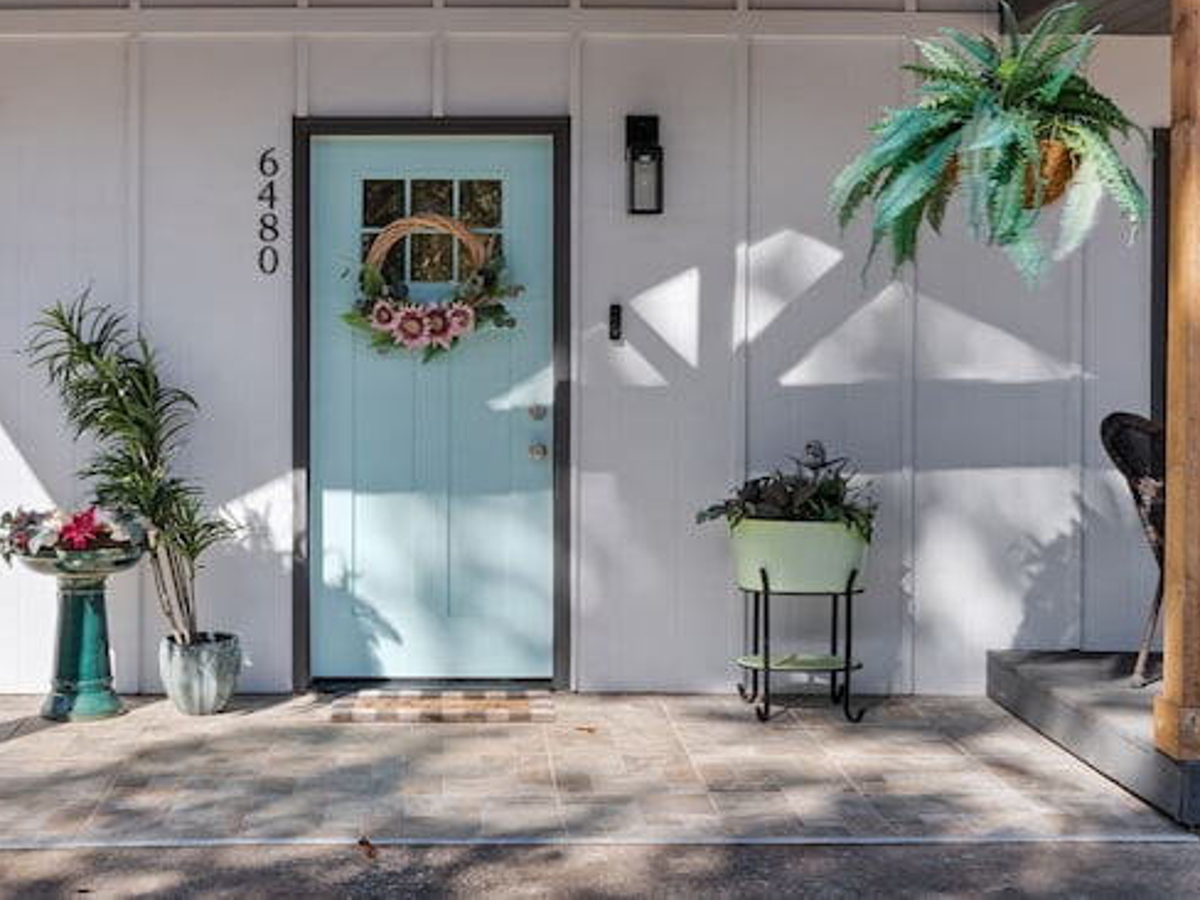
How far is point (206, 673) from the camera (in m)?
5.414
